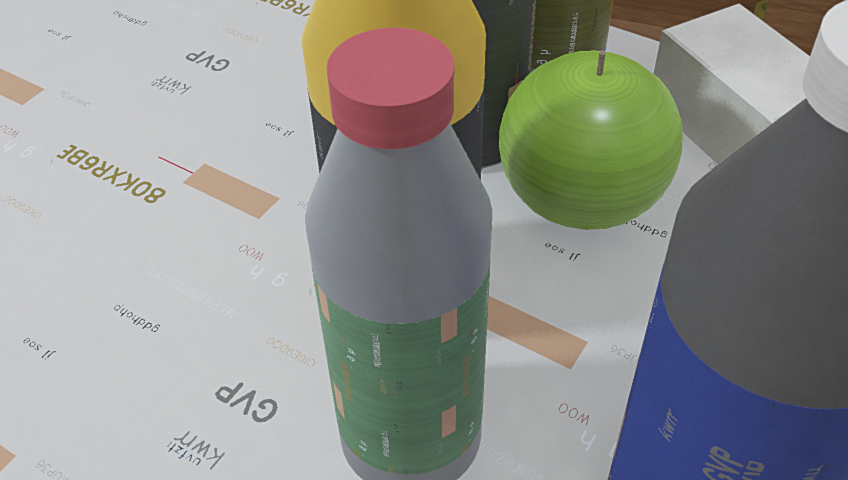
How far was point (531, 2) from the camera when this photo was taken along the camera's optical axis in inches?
14.86

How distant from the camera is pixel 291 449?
0.336 metres

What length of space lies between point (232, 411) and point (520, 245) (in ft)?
0.455

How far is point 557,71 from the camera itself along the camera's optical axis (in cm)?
37.2

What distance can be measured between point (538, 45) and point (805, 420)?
0.271m

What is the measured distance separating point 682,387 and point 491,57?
0.622ft

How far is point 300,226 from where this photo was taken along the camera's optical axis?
41.0 centimetres

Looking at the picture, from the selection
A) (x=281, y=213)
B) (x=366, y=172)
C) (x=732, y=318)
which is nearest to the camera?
(x=732, y=318)

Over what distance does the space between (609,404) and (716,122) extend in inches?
5.88

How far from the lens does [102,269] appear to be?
395 millimetres

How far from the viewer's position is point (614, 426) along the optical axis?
34.0cm

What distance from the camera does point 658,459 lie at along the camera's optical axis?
0.851 ft

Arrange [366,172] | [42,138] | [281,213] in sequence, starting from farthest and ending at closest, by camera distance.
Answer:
[42,138] > [281,213] > [366,172]

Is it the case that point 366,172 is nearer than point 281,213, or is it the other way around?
point 366,172

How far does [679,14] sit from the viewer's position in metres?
1.992

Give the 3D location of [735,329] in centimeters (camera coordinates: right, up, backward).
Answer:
(6.8, -2.0, -20.5)

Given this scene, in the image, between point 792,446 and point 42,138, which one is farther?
point 42,138

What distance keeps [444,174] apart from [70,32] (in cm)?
35.8

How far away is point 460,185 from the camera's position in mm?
237

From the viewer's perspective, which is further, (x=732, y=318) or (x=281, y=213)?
(x=281, y=213)

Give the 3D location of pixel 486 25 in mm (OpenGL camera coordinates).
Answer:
(25, 85, -370)

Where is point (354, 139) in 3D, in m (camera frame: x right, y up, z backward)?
(-0.016, 0.024, -0.220)
